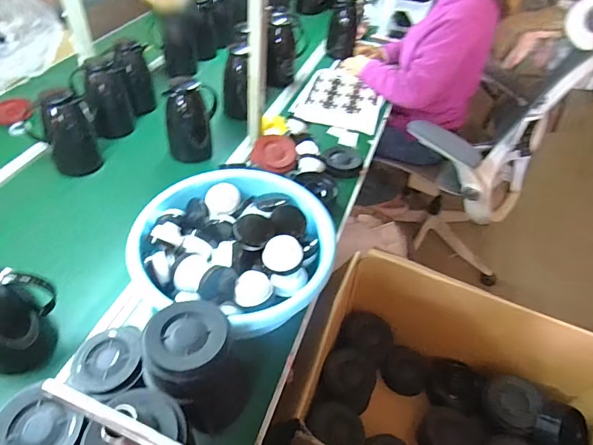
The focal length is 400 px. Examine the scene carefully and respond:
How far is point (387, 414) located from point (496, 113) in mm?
1977

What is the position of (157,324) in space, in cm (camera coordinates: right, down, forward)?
(-20.0, 14.6, 56.1)

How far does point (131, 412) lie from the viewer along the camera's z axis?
1.468ft

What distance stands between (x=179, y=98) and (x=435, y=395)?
1.056 m

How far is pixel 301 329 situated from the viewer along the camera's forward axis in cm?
84.6

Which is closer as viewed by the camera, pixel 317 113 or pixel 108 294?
pixel 108 294

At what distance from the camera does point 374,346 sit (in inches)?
46.39

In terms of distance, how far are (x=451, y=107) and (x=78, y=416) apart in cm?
134.0

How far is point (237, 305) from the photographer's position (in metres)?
0.747

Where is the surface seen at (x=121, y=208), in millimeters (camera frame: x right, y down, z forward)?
(-458, -37, 1014)

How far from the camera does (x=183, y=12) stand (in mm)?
1274

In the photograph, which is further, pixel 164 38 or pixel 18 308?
pixel 164 38

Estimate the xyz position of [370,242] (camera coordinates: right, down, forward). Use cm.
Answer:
(26.6, 7.1, 149.6)

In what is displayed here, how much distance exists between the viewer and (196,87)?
1012mm

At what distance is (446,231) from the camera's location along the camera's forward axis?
211.2cm

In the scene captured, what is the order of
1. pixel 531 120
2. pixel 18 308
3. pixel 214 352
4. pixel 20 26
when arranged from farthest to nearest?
pixel 20 26 > pixel 531 120 > pixel 18 308 > pixel 214 352

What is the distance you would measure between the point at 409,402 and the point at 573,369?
0.416 metres

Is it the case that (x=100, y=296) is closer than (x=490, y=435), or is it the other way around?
(x=100, y=296)

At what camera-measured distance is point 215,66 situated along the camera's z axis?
4.657 ft

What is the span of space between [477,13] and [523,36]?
1.039 meters

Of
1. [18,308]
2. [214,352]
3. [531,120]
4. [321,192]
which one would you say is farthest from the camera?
[531,120]

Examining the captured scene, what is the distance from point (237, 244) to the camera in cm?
77.7

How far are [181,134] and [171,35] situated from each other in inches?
17.57
